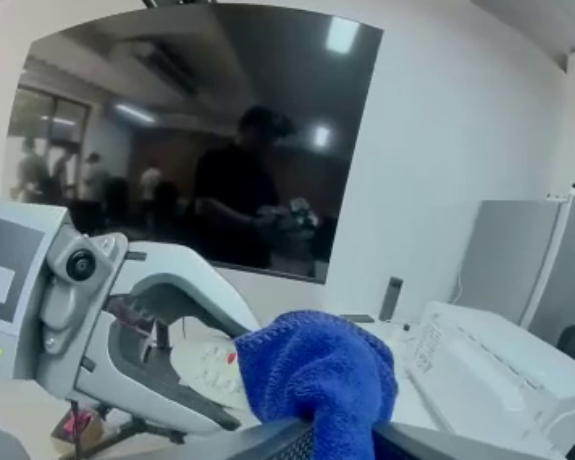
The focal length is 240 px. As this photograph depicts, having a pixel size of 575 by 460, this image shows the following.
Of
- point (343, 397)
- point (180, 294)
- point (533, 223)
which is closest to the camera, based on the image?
point (343, 397)

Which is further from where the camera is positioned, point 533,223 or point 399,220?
point 399,220

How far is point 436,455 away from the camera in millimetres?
44

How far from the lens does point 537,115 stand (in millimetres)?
990

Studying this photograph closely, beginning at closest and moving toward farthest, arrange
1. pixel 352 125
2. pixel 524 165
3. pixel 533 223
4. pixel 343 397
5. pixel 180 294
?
pixel 343 397
pixel 180 294
pixel 352 125
pixel 533 223
pixel 524 165

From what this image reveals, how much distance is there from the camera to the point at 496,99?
101.3cm

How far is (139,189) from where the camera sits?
0.635 metres

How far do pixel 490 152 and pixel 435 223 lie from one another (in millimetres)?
516

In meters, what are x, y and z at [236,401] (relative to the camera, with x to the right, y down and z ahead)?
(-0.033, 0.092, 0.116)

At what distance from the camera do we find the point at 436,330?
52.1 centimetres

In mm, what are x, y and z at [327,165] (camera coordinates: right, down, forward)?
(91, -157, 599)

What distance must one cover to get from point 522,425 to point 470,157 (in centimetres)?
123.9

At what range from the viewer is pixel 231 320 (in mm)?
140

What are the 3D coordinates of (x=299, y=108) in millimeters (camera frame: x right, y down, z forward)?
(20, -290, 592)

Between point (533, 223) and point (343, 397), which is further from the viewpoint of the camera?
point (533, 223)

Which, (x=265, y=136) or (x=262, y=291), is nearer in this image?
(x=265, y=136)

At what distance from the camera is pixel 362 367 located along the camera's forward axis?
90 millimetres

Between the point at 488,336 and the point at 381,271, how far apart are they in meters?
0.750

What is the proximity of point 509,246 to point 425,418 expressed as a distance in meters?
0.836

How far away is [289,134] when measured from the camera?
1.965 ft

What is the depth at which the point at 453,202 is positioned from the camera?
3.512 ft

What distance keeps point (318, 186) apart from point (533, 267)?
850mm

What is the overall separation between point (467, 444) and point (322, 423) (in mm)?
57
